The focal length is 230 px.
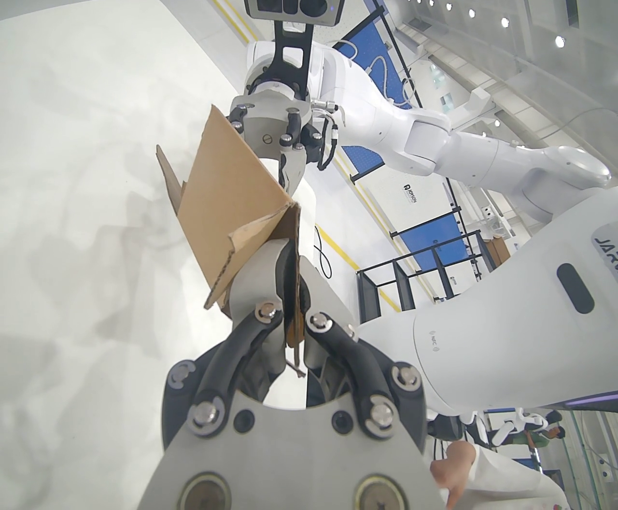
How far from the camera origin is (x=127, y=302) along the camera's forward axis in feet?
0.745

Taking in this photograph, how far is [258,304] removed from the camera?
3.44 inches

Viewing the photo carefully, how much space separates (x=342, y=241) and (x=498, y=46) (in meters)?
5.175

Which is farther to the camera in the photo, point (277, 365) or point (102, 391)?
point (102, 391)

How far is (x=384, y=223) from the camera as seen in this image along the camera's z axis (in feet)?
12.576

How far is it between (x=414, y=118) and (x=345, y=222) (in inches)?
90.14

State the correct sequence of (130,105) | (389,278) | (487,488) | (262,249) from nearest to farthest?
(262,249), (130,105), (487,488), (389,278)

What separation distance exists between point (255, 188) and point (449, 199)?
4146mm

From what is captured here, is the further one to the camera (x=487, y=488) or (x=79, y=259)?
(x=487, y=488)

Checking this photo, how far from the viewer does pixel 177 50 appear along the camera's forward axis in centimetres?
41.3

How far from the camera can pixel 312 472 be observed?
0.050 meters

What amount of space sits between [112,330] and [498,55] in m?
6.754

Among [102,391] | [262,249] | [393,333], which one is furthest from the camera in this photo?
[393,333]

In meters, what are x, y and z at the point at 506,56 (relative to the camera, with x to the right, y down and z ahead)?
(3.955, -3.788, 3.816)

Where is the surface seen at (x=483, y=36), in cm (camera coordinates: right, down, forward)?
(355.8, -421.2, 386.3)

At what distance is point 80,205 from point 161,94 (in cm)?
24.6

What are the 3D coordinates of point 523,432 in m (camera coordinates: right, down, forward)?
(3.839, 2.915, 3.461)

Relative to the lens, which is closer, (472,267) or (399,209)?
(399,209)

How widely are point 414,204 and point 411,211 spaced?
0.426ft

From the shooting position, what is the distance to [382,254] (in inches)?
126.91

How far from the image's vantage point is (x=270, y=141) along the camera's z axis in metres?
0.199

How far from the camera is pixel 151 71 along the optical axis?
1.143 ft

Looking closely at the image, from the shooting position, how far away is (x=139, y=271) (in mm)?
247
